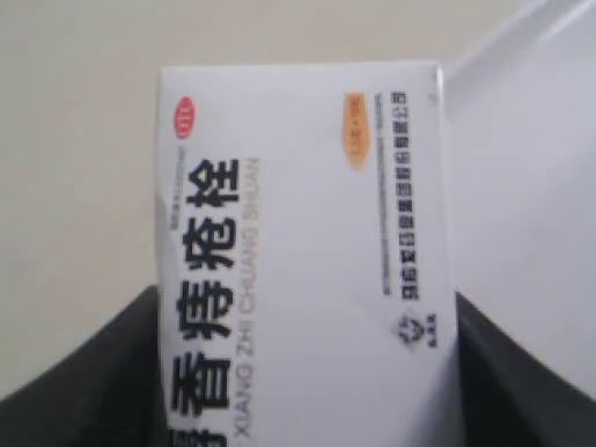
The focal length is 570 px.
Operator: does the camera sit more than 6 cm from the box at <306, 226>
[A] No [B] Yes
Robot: [B] Yes
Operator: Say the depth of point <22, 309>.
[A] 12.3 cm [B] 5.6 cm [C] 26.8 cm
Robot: [C] 26.8 cm
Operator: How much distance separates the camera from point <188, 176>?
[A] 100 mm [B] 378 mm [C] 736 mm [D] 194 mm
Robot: [A] 100 mm
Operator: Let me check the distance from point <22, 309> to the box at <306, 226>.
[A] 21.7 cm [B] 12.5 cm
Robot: [A] 21.7 cm
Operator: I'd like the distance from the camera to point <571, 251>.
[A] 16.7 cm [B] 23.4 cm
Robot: [B] 23.4 cm
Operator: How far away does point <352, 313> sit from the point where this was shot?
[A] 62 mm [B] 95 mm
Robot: [B] 95 mm
